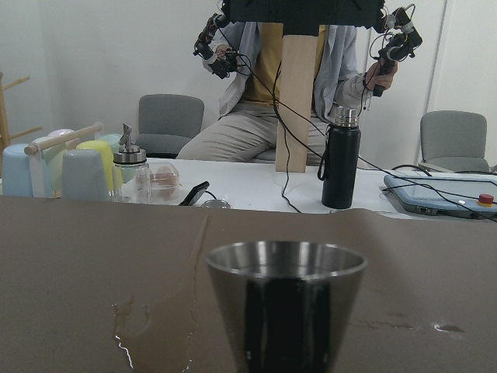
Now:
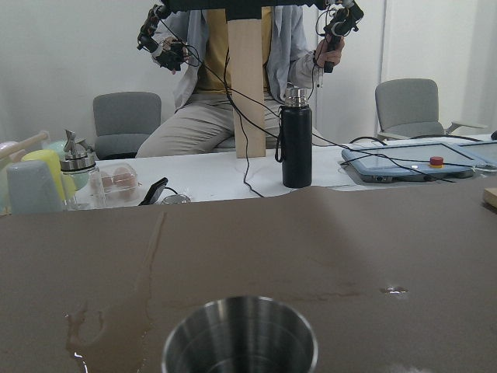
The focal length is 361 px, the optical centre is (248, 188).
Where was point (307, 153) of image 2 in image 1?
[350, 174]
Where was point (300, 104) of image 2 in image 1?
[350, 124]
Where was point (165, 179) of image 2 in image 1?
[207, 183]
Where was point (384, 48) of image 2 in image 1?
[434, 78]
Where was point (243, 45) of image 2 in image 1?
[297, 60]
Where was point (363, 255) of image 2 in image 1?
[415, 286]
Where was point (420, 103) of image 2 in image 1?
[467, 138]
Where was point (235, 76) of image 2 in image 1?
[285, 90]
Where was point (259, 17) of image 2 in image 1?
[316, 34]
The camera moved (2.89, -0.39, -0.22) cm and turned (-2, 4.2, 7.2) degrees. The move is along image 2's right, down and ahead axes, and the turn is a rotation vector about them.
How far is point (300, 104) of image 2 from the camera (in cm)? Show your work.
In image 1: (350, 124)
Lens distortion: small
Corrected for the turn = (350, 124) rotated by (2, -4.2, -7.2) degrees = (313, 102)
Shift in x = 313 - 300 = 13 px
Pixels from centre = 313 - 248 = 65 px
Depth = (focal length * move right - pixels from centre * move ahead) / shift = (361 * 2.89 - 65 * (-0.22)) / 13 = (1043.29 - (-14.3)) / 13 = 1057.59 / 13 = 81.4 cm
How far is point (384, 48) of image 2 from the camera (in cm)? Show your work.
In image 1: (434, 78)
Lens distortion: small
Corrected for the turn = (434, 78) rotated by (2, -4.2, -7.2) degrees = (388, 47)
Shift in x = 388 - 384 = 4 px, too small to triangulate
Depth ≈ 235.2 cm
